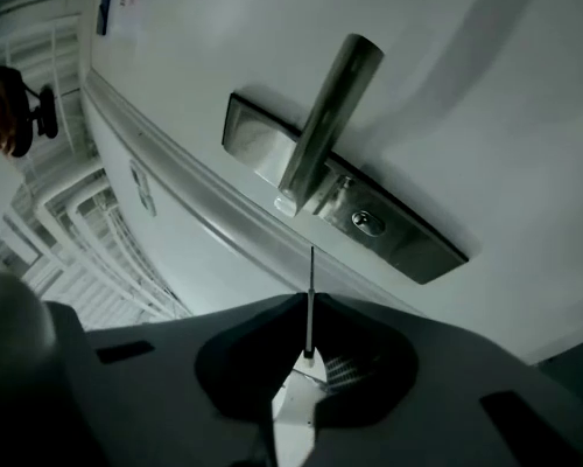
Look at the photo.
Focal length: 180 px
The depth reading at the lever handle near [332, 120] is 8.5 centimetres.
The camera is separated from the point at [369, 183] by 15.5 centimetres.
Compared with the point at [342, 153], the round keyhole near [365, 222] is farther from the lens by 2.6 centimetres.
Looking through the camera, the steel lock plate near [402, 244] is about 17.6 centimetres away.
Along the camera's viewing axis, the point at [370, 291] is 26.9 centimetres out.
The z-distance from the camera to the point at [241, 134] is 18.9 centimetres.
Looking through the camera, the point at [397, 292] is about 24.5 centimetres away.
